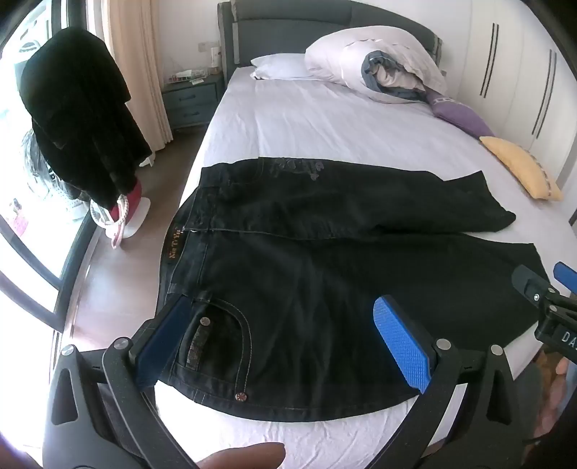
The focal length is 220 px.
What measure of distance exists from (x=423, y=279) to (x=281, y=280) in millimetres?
197

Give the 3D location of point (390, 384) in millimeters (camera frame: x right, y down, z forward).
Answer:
(110, 155, 173)

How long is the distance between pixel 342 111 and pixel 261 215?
63.3 cm

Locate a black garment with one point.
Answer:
(79, 119)

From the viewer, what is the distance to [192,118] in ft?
5.30

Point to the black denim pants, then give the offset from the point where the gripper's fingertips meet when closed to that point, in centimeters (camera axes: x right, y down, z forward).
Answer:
[324, 274], offset (4.7, 1.1, 12.6)

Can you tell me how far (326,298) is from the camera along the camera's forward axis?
0.777 ft

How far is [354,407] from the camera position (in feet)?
0.53

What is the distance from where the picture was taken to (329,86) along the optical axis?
0.93 meters

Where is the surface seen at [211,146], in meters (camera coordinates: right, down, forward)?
(-0.195, -0.236, 0.538)

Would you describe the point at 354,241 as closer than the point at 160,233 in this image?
Yes

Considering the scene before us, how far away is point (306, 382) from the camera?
0.578ft

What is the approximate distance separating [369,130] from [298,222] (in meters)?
0.53

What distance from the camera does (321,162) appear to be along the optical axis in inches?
16.46

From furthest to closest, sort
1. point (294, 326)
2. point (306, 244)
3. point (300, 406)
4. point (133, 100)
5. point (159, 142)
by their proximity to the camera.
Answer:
1. point (159, 142)
2. point (133, 100)
3. point (306, 244)
4. point (294, 326)
5. point (300, 406)

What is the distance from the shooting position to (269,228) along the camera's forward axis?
0.30 metres

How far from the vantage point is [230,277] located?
24.5 cm

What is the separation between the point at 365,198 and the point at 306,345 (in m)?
0.26

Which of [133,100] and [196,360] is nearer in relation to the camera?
[196,360]
